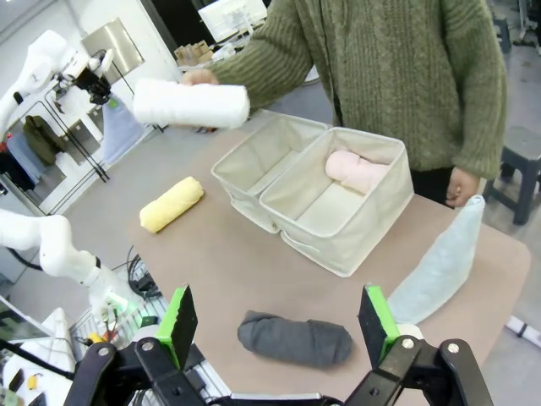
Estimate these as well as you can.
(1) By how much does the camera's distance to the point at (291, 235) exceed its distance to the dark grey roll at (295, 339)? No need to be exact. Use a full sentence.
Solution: The depth gap between the dark grey roll at (295, 339) and the farther point at (291, 235) is 16 cm.
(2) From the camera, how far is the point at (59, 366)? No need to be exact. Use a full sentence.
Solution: From the viewpoint of this photo, the point at (59, 366) is 81 cm away.
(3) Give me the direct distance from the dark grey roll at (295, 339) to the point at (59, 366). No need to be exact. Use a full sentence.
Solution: The vector from the dark grey roll at (295, 339) to the point at (59, 366) has a length of 93 cm.
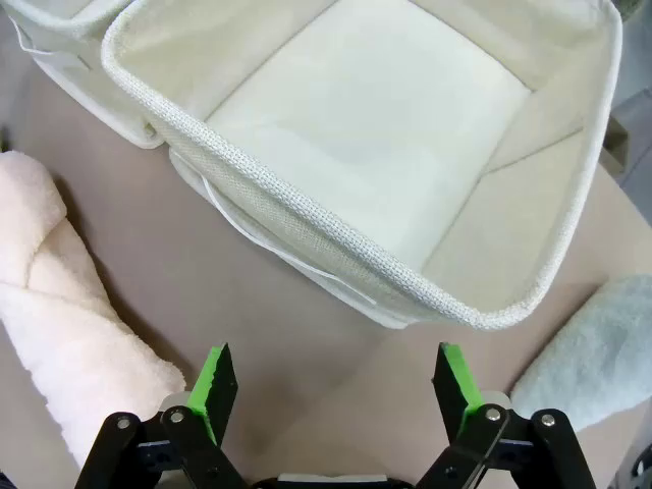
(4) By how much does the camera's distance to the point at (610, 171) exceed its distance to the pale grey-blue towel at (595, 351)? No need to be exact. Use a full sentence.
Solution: The depth gap between the pale grey-blue towel at (595, 351) and the farther point at (610, 171) is 98 cm.
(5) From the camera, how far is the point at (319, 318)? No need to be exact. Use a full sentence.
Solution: From the viewpoint of this photo, the point at (319, 318) is 25 cm away.
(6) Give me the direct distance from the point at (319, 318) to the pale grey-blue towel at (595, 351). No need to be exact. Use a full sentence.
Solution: The vector from the point at (319, 318) to the pale grey-blue towel at (595, 351) has a length of 21 cm.
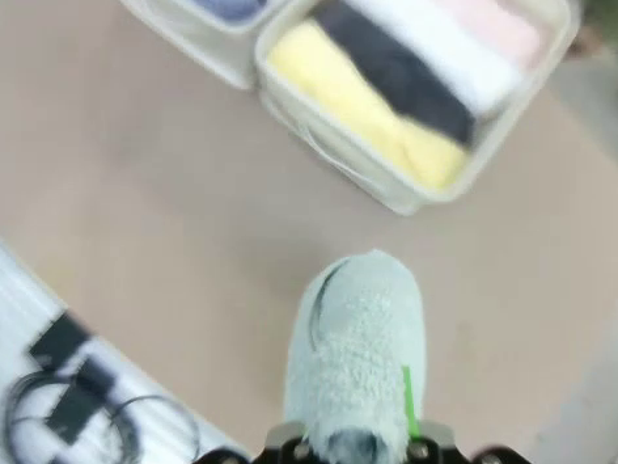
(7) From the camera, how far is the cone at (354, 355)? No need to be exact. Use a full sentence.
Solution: From the viewpoint of this photo, the cone at (354, 355) is 13 cm away.
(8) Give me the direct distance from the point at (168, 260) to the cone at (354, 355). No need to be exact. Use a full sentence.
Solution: The vector from the point at (168, 260) to the cone at (354, 355) has a length of 42 cm.
